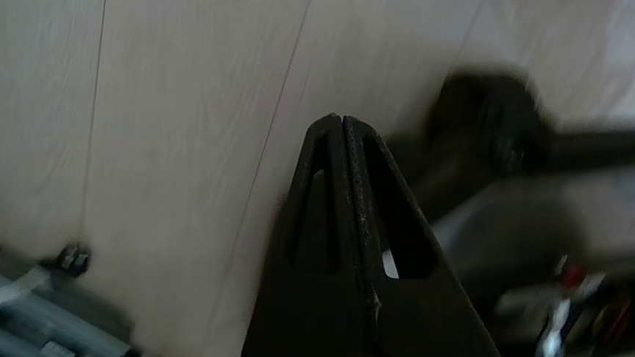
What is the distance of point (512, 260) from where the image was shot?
1.429ft

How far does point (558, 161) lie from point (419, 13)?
216 millimetres

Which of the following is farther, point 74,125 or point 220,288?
point 220,288

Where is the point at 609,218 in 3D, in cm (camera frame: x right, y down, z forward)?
(25.2, 3.4, 42.1)

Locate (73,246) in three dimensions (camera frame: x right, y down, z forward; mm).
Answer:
(-313, 87, 603)

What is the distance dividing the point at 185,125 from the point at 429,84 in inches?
11.35

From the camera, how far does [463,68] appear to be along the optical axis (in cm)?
56.1

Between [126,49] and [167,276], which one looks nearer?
[126,49]

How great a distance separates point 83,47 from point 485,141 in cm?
38.7

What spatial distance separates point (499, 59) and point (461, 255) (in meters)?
0.266

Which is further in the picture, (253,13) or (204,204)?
(204,204)

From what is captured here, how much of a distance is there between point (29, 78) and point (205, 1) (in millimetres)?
193

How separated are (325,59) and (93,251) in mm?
389

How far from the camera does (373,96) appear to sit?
1.834 feet

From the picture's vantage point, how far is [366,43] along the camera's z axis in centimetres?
51.4

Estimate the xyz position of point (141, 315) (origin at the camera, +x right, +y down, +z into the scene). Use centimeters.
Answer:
(-26.1, 20.2, 70.6)

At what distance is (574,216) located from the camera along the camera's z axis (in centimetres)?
41.3

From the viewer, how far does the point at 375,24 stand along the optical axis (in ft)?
1.647

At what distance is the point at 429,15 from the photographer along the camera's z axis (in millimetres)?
510

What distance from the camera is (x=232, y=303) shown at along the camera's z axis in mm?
731

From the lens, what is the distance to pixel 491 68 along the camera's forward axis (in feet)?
1.865
